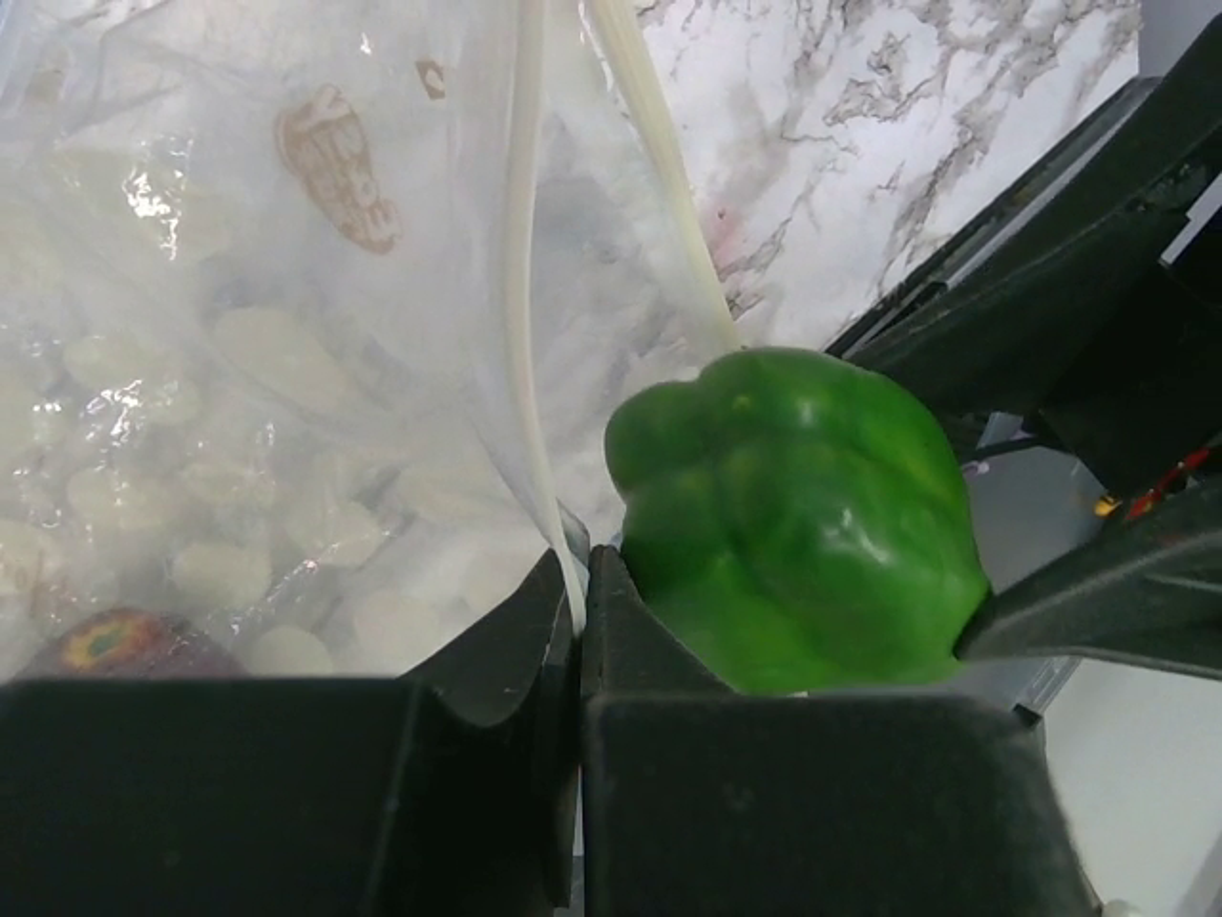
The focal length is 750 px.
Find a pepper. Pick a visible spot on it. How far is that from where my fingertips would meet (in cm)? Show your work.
Where the fingertips would meet: at (584, 562), depth ≈ 14.9 cm
Pepper: at (799, 543), depth ≈ 12.2 cm
Ahead = object depth − fingertip depth = 12.2 − 14.9 = -2.7 cm
Right of the fingertips ≈ 3.6 cm
Down from the fingertips ≈ -0.6 cm
Distance = √(ahead² + right² + down²) = √((-2.7)² + 3.6² + (-0.6)²) = 4.5 cm
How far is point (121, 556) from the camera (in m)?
0.24
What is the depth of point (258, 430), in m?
0.26
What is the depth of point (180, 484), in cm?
24.8
